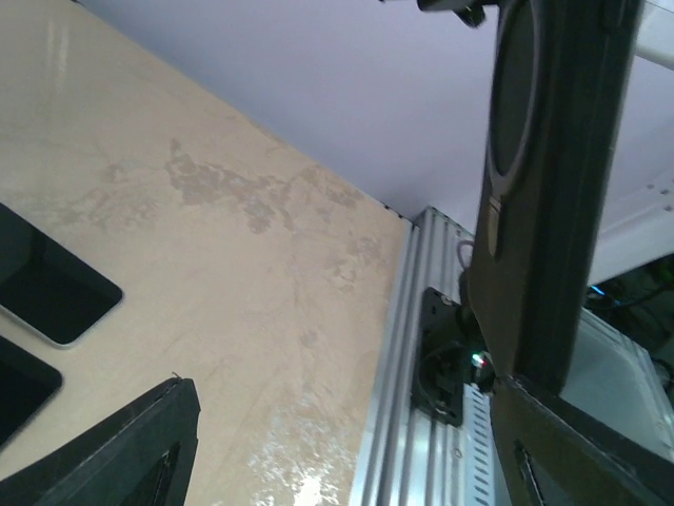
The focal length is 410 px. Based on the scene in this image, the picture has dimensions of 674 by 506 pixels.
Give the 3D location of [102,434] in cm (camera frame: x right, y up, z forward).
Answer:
(-3.9, -3.0, 6.7)

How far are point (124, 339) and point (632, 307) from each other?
288.8 cm

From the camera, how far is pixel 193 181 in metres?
0.508

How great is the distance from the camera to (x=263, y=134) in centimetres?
65.5

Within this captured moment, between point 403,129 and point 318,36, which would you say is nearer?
point 318,36

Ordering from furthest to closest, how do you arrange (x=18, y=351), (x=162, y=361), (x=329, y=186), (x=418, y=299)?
(x=329, y=186) > (x=418, y=299) > (x=162, y=361) > (x=18, y=351)

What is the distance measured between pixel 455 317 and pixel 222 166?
362 millimetres

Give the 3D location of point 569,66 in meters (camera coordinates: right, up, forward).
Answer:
(0.041, 0.034, 0.073)

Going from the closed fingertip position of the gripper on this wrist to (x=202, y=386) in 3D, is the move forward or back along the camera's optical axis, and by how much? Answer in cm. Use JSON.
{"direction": "forward", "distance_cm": 26.3}

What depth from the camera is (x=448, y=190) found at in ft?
2.463

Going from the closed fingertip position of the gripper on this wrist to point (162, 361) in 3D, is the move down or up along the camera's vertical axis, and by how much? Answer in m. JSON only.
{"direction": "down", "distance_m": 0.058}

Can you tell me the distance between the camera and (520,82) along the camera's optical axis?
9.8 centimetres

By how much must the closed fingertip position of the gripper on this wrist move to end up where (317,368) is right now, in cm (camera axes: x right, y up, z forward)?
(-2.3, -8.6, 33.6)

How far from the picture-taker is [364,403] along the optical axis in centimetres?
43.5

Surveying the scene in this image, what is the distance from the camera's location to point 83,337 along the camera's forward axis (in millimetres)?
332

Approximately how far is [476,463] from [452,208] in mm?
455

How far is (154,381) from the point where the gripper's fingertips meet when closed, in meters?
0.298

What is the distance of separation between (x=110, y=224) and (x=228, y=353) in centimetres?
17.8

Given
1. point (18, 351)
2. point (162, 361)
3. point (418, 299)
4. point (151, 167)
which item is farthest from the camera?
point (418, 299)

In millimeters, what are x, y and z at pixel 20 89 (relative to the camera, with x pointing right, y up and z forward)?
(-358, 186, 459)

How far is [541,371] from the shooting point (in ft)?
0.293

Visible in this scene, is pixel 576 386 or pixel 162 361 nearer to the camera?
pixel 162 361

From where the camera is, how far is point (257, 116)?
72.4 cm

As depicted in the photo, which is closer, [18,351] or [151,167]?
[18,351]

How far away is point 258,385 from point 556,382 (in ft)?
1.098

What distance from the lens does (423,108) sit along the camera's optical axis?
0.662 meters

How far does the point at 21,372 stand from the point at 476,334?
0.423m
